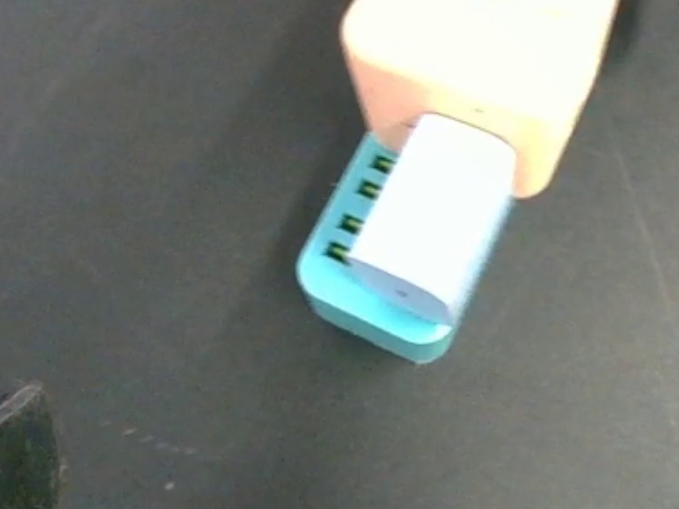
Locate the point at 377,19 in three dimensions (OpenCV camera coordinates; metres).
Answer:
(0.009, -0.057, 0.166)

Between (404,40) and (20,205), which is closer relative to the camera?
(404,40)

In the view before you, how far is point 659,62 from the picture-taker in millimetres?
248

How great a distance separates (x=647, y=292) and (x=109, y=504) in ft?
0.60

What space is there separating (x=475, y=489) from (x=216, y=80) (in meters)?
0.17

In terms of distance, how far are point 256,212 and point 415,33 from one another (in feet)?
0.34

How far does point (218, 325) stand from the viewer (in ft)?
0.79

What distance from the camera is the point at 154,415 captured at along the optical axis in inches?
9.17

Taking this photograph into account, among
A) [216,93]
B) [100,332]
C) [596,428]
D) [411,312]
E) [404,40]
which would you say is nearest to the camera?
[404,40]

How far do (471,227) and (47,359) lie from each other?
6.03 inches

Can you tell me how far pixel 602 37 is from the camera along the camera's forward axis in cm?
16.6

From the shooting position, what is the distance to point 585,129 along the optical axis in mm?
244

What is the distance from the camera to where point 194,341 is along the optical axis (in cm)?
23.8

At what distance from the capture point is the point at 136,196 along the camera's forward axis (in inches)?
10.07

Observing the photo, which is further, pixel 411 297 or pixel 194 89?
pixel 194 89

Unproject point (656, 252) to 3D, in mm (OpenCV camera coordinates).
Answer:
(106, -1, 230)

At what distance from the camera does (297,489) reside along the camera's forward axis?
0.22m

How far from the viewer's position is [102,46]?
27.6cm

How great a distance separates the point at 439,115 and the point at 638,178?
0.10 m

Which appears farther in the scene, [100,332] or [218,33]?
[218,33]

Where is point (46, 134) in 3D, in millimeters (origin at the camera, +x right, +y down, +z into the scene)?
(-109, -45, 267)

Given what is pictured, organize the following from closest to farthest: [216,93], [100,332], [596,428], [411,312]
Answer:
1. [411,312]
2. [596,428]
3. [100,332]
4. [216,93]

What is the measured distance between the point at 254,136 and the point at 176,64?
45mm
